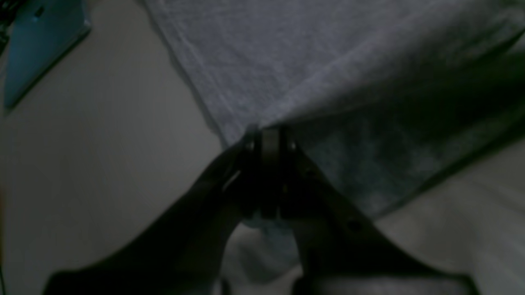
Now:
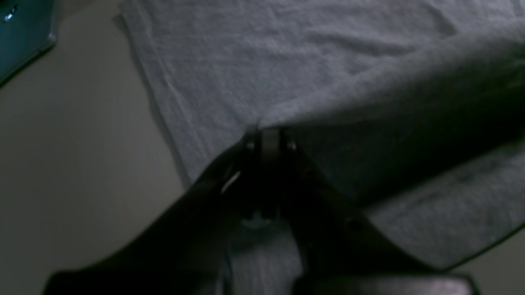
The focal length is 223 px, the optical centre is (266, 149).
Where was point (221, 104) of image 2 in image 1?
[227, 46]
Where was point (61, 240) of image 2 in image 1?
[122, 168]
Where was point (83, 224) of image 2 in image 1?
[136, 155]
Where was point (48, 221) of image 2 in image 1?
[110, 158]
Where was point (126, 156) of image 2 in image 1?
[159, 101]
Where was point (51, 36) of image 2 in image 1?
[86, 22]
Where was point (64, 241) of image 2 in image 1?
[124, 169]
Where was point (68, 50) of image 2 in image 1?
[101, 31]
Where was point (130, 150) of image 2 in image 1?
[161, 96]
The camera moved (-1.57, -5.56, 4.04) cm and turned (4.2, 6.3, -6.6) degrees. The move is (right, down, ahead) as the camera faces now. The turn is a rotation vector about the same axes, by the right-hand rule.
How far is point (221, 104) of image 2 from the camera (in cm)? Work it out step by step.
Match in image 1: (227, 46)
Lens distortion: small
Corrected for the turn = (227, 46) rotated by (-4.2, -6.3, 6.6) degrees = (214, 58)
Disparity in y = 58 − 104 = -46 px
Pixels from centre = 58 − 149 = -91 px
Depth = (focal length × move down − pixels from centre × move ahead) ÷ disparity = (223 × (-5.56) − (-91) × 4.04) ÷ (-46) = (-1239.88 − (-367.64)) ÷ (-46) = -872.24 ÷ (-46) = 19.0 cm
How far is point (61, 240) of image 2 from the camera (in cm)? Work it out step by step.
Match in image 1: (122, 168)
Lens distortion: small
Corrected for the turn = (122, 168) rotated by (-4.2, -6.3, 6.6) degrees = (81, 167)
Disparity in y = 167 − 240 = -73 px
Pixels from centre = 167 − 149 = 18 px
Depth = (focal length × move down − pixels from centre × move ahead) ÷ disparity = (223 × (-5.56) − 18 × 4.04) ÷ (-73) = (-1239.88 − 72.72) ÷ (-73) = -1312.6 ÷ (-73) = 18.0 cm
